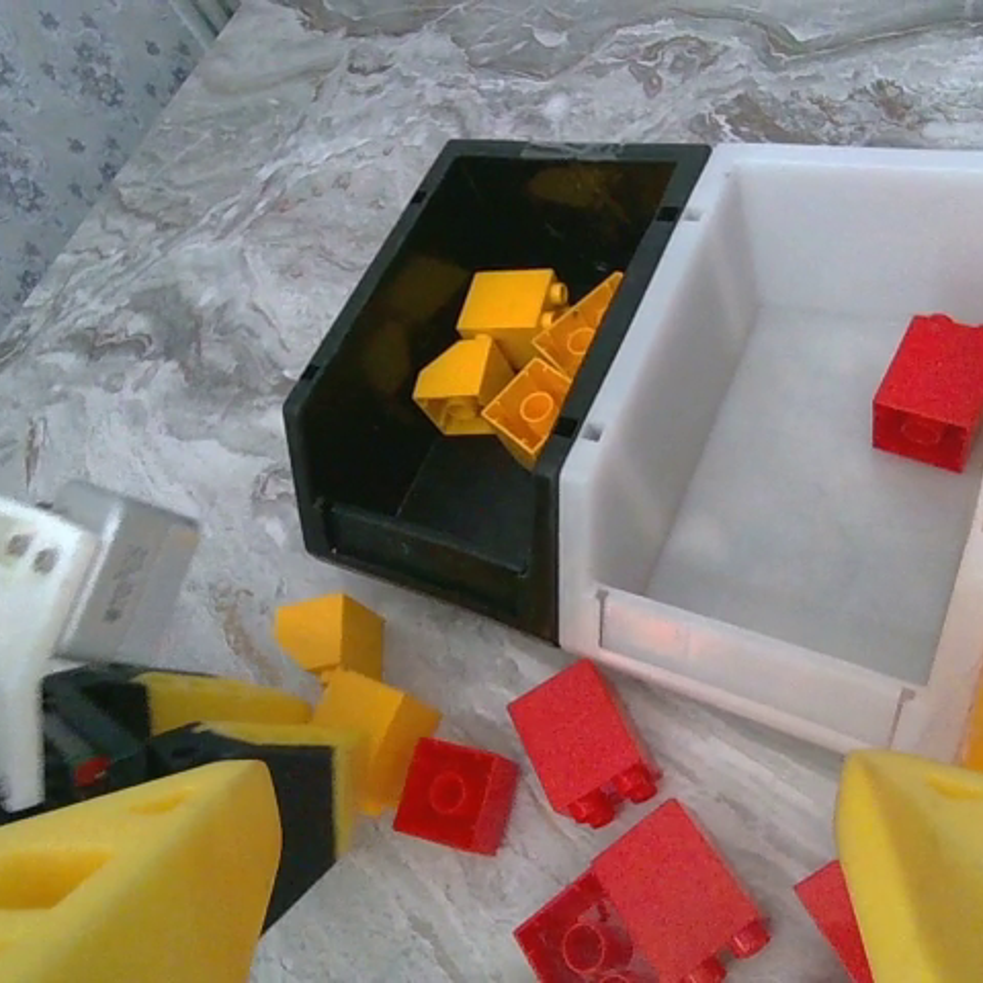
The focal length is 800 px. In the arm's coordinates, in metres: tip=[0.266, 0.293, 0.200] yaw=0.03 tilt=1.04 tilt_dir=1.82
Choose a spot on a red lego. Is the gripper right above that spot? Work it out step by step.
Red lego: pixel (928, 404)
Where the gripper would land: (776, 910)
Offset right in the picture ~ 0.077 m
Offset up in the picture ~ 0.141 m
Picture right, in the arm's axes = (cos(yaw), sin(yaw)) = (cos(0.03), sin(0.03)) = (1.000, 0.030)
Picture up, in the arm's axes = (-sin(yaw), cos(yaw)) = (-0.030, 1.000)
Move = offset right * picture right + offset up * picture up = 0.077 * (1.000, 0.030) + 0.141 * (-0.030, 1.000) = (0.073, 0.143) m
New position = tip + move = (0.266, 0.293) + (0.073, 0.143) = (0.339, 0.436) m
Distance to move = sqrt(0.073**2 + 0.143**2) = 0.161 m
Lined up (within 0.02 m)? 0.161 >= 0.02, so no
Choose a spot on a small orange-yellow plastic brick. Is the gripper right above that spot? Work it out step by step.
Small orange-yellow plastic brick: pixel (328, 633)
Where the gripper would land: (776, 910)
Offset right in the picture ~ -0.145 m
Offset up in the picture ~ 0.097 m
Picture right, in the arm's axes = (cos(yaw), sin(yaw)) = (cos(0.03), sin(0.03)) = (1.000, 0.030)
Picture up, in the arm's axes = (-sin(yaw), cos(yaw)) = (-0.030, 1.000)
Move = offset right * picture right + offset up * picture up = -0.145 * (1.000, 0.030) + 0.097 * (-0.030, 1.000) = (-0.148, 0.093) m
New position = tip + move = (0.266, 0.293) + (-0.148, 0.093) = (0.118, 0.386) m
Distance to move = sqrt((-0.148)**2 + 0.093**2) = 0.175 m
Lined up (within 0.02 m)? 0.175 >= 0.02, so no
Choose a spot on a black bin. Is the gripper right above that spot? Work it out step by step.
Black bin: pixel (556, 199)
Where the gripper would land: (776, 910)
Offset right in the picture ~ -0.037 m
Offset up in the picture ~ 0.259 m
Picture right, in the arm's axes = (cos(yaw), sin(yaw)) = (cos(0.03), sin(0.03)) = (1.000, 0.030)
Picture up, in the arm's axes = (-sin(yaw), cos(yaw)) = (-0.030, 1.000)
Move = offset right * picture right + offset up * picture up = -0.037 * (1.000, 0.030) + 0.259 * (-0.030, 1.000) = (-0.045, 0.258) m
New position = tip + move = (0.266, 0.293) + (-0.045, 0.258) = (0.221, 0.551) m
Distance to move = sqrt((-0.045)**2 + 0.258**2) = 0.262 m
Lined up (within 0.02 m)? 0.262 >= 0.02, so no
